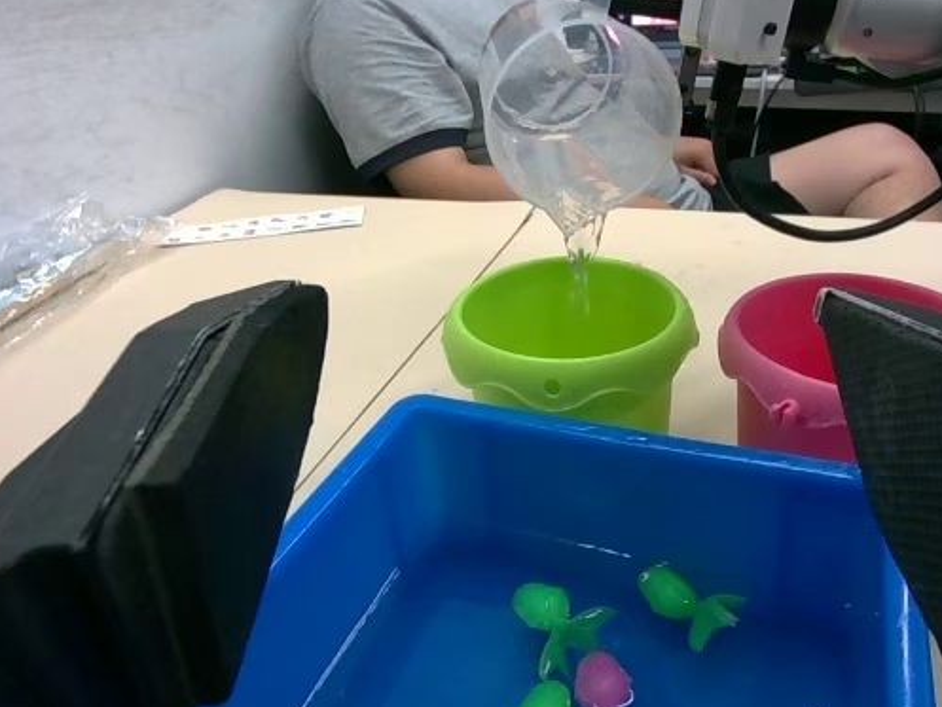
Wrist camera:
Hey, how would you shift the green bucket near 569,342 so it ends up where the cup near 577,114 is? Use the camera's left/right, up/down and forward/back.
1) 0.3 cm to the right / 11.3 cm down / 5.7 cm back 2) 0.3 cm to the right / 11.3 cm up / 5.7 cm back
=> 2
Would the cup near 577,114 be too wide for fingers opened to 20 cm?
1) Yes 2) No
=> 2
